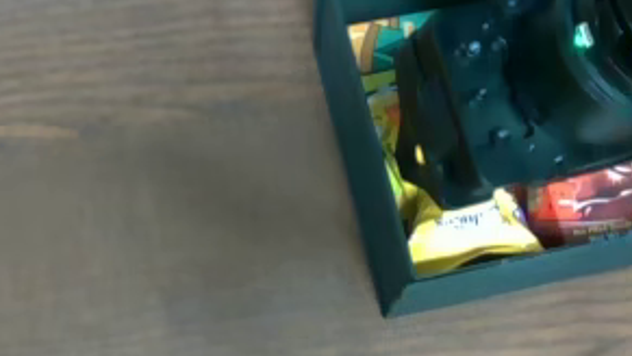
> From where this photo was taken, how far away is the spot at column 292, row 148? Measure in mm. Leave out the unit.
430
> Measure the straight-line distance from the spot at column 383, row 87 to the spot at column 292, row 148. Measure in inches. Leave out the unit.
2.6
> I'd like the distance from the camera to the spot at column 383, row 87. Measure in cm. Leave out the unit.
41.0
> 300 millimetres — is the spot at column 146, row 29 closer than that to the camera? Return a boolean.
false
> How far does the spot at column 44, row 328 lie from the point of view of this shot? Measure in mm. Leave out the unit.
384
